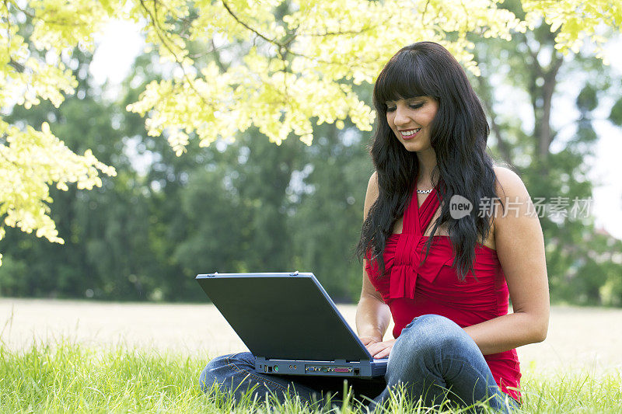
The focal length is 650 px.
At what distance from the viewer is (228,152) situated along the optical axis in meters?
25.6

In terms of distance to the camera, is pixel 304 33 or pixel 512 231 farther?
pixel 304 33

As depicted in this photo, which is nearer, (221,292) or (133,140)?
(221,292)

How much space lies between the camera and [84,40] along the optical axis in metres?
3.93

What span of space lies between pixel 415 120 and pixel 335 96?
1.81 m

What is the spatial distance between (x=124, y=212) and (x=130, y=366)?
22.5 m

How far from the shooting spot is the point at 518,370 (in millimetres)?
2395

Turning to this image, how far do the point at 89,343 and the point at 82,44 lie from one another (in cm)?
194

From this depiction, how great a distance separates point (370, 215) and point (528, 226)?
2.32 ft

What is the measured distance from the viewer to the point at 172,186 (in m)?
26.9

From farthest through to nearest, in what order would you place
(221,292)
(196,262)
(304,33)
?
(196,262), (304,33), (221,292)

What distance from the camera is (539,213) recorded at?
362 centimetres

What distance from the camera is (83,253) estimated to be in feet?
85.6

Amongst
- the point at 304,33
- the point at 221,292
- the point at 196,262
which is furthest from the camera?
the point at 196,262

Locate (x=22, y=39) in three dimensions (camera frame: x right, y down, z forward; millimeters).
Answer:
(-1717, -1001, 3871)

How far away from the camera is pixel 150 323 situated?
10727 mm

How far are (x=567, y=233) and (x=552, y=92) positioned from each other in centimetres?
497

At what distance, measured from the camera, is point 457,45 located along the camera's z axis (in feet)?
13.1

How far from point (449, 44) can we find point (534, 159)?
1975 centimetres

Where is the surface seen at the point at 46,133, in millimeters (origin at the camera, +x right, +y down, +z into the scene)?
(-1564, -436, 3836)

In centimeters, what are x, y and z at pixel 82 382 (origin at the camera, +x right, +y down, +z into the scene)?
(-100, 77, 283)

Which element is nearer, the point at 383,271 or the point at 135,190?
the point at 383,271

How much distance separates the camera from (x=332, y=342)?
6.99ft
